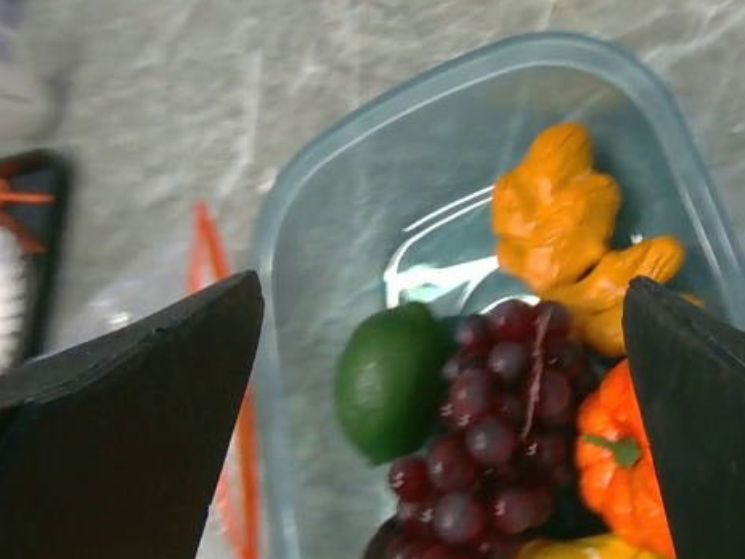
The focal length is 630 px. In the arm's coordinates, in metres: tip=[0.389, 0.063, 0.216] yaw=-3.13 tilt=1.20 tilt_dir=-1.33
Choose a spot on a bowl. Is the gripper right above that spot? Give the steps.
Bowl: at (374, 220)
Going straight down, the gripper lands at: (657, 340)
Error right in the picture ≈ -0.181 m
Error up in the picture ≈ 0.084 m
Picture right, in the arm's axes = (cos(yaw), sin(yaw)) = (cos(-3.13), sin(-3.13)) = (-1.000, -0.012)
Picture up, in the arm's axes = (-sin(yaw), cos(yaw)) = (0.012, -1.000)
Move = error right × picture right + error up × picture up = -0.181 × (-1.000, -0.012) + 0.084 × (0.012, -1.000) = (0.182, -0.082) m
New position = tip + move = (0.389, 0.063) + (0.182, -0.082) = (0.571, -0.019) m
Length of the move = √(0.182² + (-0.082)²) = 0.200 m
Lined up (within 0.02 m)? 0.200 ≥ 0.02, so no
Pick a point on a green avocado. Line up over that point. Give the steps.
Green avocado: at (389, 386)
Going straight down, the gripper lands at: (657, 340)
Error right in the picture ≈ -0.122 m
Error up in the picture ≈ -0.024 m
Picture right, in the arm's axes = (cos(yaw), sin(yaw)) = (cos(-3.13), sin(-3.13)) = (-1.000, -0.012)
Picture up, in the arm's axes = (-sin(yaw), cos(yaw)) = (0.012, -1.000)
Move = error right × picture right + error up × picture up = -0.122 × (-1.000, -0.012) + (-0.024) × (0.012, -1.000) = (0.122, 0.025) m
New position = tip + move = (0.389, 0.063) + (0.122, 0.025) = (0.511, 0.088) m
Length of the move = √(0.122² + 0.025²) = 0.125 m
Lined up already (within 0.02 m)? 0.125 ≥ 0.02, so no
